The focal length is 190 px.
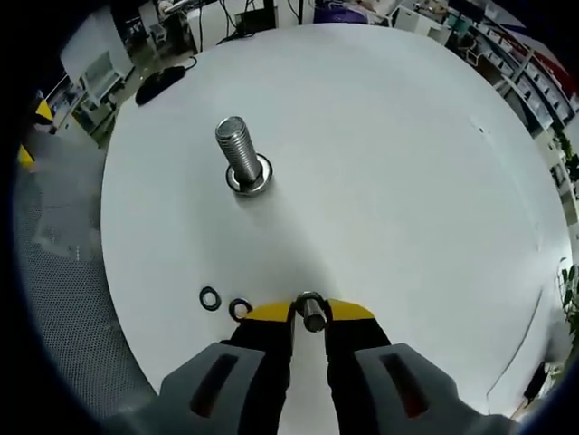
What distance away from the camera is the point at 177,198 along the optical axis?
0.15 m

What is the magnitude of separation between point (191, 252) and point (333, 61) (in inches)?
12.83

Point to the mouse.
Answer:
(158, 83)

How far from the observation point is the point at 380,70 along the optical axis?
0.23 meters

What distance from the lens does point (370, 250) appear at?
139mm

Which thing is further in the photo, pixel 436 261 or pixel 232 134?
pixel 436 261

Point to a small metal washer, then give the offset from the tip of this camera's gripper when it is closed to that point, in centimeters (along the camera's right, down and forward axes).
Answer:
[308, 295], offset (-0.7, -0.1, 0.0)

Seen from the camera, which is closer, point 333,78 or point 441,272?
point 441,272

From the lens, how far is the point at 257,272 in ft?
0.44

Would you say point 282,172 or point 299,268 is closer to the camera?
point 299,268

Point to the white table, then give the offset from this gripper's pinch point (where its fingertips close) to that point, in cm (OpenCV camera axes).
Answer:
(389, 164), offset (7.1, -10.6, 3.6)

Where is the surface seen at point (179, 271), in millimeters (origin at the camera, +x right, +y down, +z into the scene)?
(-102, 44, 132)

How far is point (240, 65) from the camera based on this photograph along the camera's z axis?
8.93 inches

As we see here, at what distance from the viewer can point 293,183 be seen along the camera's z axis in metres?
0.16

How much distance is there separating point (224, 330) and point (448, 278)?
193 millimetres

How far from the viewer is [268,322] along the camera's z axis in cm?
8.2

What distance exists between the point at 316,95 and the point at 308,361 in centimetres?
26.3

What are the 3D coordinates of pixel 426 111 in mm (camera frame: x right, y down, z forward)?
(173, -148, 196)

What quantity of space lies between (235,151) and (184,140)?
0.13m

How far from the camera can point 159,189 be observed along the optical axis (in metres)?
0.15

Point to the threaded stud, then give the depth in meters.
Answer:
(239, 151), 0.107 meters
